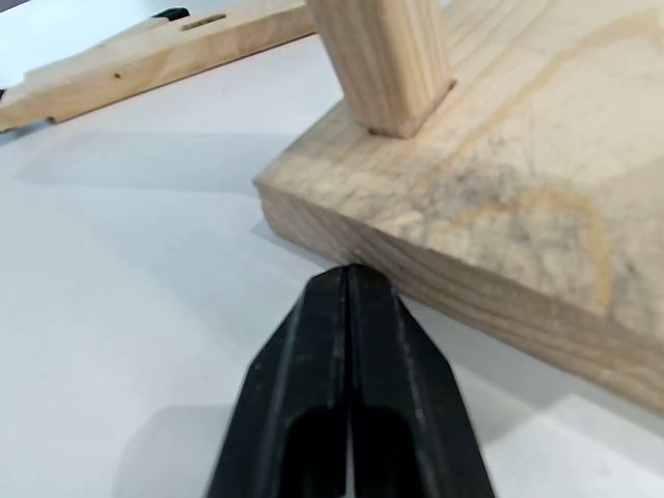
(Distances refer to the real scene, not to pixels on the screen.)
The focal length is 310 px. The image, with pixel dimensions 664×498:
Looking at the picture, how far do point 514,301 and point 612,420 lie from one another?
3.3 cm

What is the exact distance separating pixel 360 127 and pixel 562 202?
2.32 inches

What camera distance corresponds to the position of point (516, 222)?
0.067 meters

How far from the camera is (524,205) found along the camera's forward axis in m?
0.069

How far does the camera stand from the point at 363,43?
2.90 inches

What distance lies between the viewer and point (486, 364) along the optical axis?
0.074 metres

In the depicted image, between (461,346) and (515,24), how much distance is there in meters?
0.120

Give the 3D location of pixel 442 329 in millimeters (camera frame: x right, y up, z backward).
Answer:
(26, -16, -79)

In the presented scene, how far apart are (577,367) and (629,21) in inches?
4.77

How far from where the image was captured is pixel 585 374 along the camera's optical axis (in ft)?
0.230

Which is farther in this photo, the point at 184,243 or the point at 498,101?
the point at 184,243

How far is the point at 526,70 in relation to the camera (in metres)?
0.096

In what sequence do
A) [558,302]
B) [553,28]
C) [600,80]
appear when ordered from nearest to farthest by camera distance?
[558,302] < [600,80] < [553,28]

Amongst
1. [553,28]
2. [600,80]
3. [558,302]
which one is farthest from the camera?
[553,28]

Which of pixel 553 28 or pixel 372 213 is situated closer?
pixel 372 213

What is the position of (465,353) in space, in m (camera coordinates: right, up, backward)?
(0.031, -0.021, -0.075)

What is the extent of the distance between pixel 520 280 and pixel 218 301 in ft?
0.265

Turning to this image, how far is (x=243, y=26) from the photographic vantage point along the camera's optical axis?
0.671 ft

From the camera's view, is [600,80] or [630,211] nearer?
[630,211]

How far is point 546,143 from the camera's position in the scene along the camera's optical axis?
77 mm

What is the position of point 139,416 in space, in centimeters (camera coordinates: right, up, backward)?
(-4.9, -3.8, -7.9)

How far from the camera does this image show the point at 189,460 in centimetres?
7.1

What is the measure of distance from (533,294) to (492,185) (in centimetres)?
2.7
